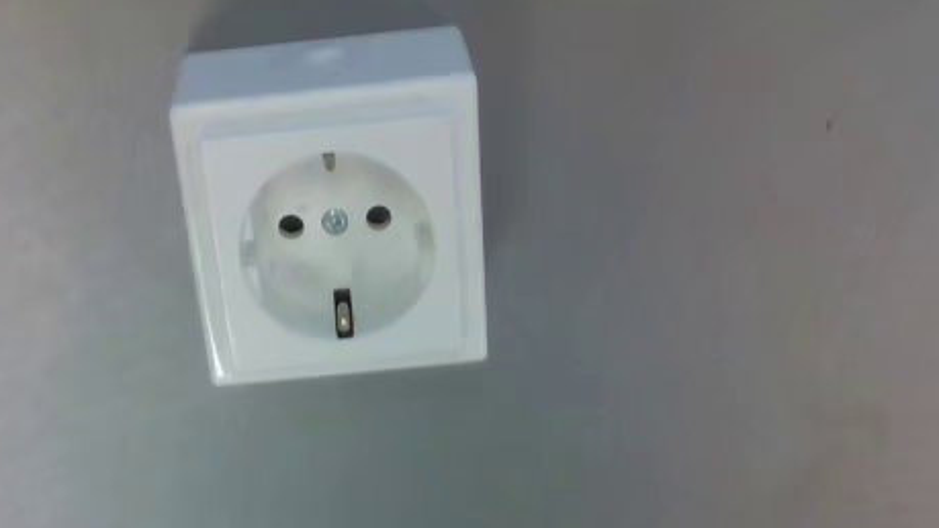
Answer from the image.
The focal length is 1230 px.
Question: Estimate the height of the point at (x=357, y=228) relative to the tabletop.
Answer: ~3.4 cm

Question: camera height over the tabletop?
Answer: ~29.2 cm

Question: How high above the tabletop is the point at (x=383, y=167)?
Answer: ~4.8 cm

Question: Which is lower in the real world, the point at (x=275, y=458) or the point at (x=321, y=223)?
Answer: The point at (x=275, y=458)

